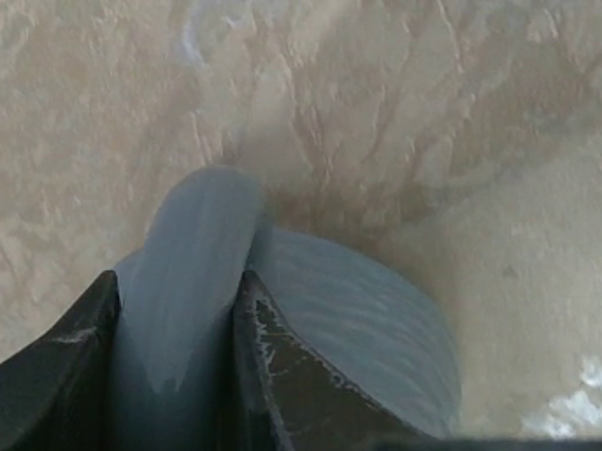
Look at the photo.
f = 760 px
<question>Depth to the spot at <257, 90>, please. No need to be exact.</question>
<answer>around 218 millimeters</answer>
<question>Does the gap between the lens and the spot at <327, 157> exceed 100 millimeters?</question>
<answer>yep</answer>
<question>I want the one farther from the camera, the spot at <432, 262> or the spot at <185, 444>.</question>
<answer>the spot at <432, 262></answer>
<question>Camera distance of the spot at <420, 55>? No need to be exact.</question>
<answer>around 197 millimeters</answer>
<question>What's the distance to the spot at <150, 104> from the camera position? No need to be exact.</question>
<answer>around 234 millimeters</answer>
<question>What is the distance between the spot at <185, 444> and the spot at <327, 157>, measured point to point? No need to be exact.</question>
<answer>around 119 millimeters</answer>
